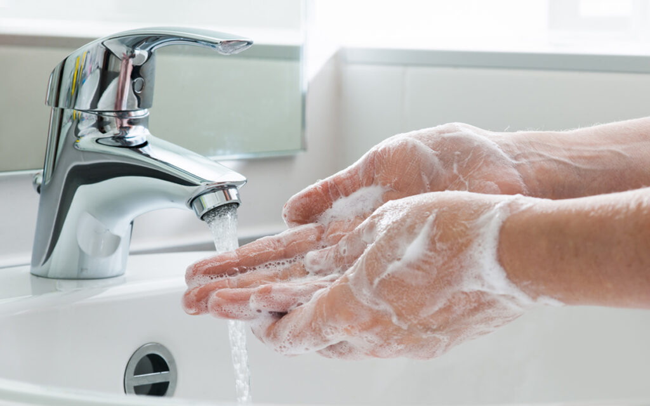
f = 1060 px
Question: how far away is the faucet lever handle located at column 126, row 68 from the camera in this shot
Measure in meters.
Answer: 0.564 m

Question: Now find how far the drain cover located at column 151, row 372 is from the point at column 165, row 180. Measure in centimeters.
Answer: 11.7 cm

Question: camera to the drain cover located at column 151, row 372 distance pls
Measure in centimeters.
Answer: 61.8 cm

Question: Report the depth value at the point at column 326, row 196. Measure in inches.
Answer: 23.2 in

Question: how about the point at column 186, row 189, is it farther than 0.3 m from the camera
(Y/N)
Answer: Y

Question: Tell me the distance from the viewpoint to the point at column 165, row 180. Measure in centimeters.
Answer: 58.0 cm

